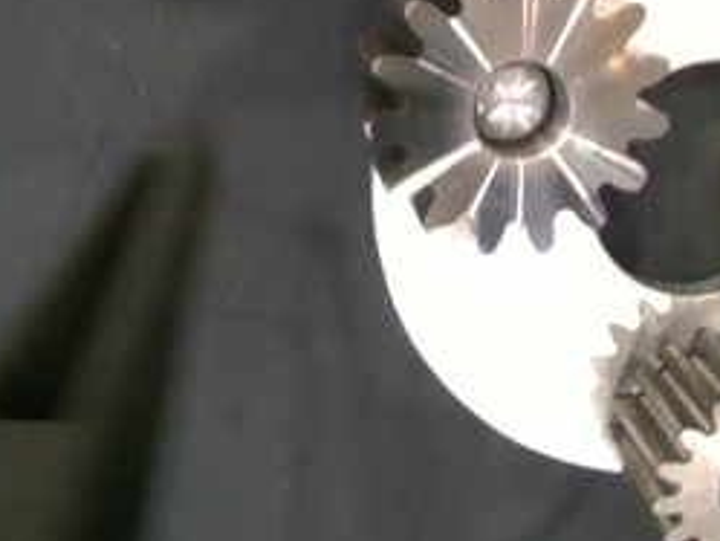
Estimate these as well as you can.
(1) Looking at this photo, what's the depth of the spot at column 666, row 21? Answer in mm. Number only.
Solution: 179
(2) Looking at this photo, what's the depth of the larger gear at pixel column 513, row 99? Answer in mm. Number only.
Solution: 154
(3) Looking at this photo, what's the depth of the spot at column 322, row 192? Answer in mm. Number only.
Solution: 196
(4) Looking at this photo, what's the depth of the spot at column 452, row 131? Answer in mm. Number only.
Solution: 153
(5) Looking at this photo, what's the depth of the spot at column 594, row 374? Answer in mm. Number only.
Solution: 209
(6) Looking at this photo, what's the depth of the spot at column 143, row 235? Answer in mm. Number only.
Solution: 100
